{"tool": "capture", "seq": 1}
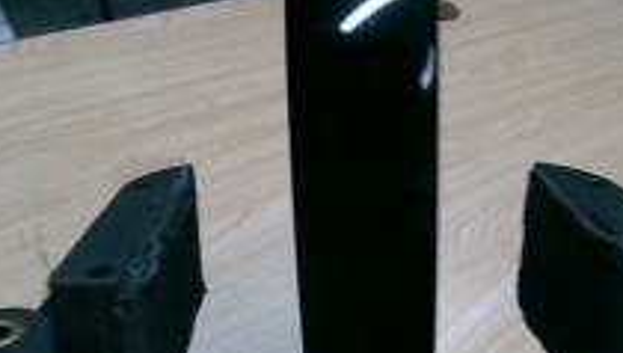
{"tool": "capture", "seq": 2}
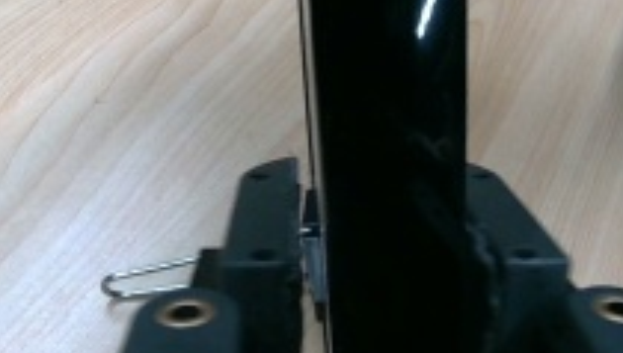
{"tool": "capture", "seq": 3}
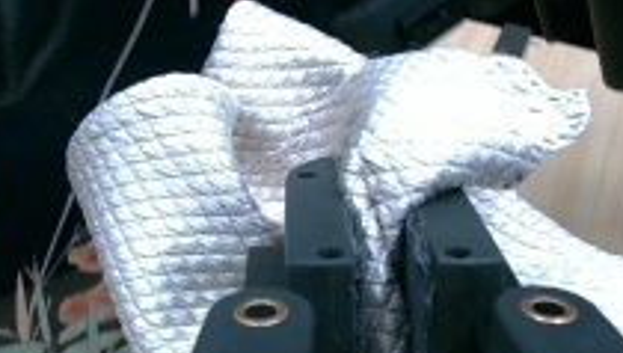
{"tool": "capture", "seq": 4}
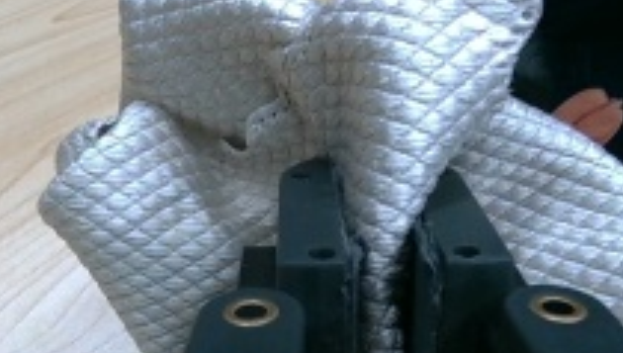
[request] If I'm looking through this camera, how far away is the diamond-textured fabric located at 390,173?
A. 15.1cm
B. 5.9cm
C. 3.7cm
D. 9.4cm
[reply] D.
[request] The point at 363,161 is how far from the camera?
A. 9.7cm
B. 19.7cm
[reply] A.
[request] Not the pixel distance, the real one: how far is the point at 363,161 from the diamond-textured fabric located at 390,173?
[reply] 0.5cm
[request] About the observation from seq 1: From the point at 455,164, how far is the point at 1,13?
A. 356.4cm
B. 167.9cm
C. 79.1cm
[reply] B.
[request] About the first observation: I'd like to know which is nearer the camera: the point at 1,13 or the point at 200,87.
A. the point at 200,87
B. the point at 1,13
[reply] A.
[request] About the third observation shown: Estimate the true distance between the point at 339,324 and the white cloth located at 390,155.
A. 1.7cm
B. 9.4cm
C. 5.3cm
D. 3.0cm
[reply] D.
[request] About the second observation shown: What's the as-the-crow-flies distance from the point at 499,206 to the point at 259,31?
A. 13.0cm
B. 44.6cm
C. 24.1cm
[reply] C.
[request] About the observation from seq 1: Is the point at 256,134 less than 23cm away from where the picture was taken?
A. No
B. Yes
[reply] A.
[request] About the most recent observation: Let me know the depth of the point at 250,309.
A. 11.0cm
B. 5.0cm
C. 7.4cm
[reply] C.
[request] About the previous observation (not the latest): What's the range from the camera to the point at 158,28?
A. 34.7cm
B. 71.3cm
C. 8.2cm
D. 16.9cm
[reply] D.
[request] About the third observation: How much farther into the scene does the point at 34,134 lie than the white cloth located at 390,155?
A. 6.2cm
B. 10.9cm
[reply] A.
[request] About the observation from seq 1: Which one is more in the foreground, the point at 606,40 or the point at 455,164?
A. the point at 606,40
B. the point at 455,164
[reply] B.
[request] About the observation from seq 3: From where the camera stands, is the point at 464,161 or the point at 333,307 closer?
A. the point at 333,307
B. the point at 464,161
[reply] A.
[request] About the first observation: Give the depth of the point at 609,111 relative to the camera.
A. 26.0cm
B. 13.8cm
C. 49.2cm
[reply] C.
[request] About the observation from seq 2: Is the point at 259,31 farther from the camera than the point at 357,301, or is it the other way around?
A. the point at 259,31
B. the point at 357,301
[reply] A.
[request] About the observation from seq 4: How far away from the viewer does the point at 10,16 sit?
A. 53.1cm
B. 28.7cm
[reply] B.
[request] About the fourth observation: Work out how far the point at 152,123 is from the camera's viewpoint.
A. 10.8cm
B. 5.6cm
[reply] A.
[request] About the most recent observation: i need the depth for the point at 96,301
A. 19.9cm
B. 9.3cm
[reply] A.
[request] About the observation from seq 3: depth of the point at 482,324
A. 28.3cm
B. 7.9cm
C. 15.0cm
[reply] B.
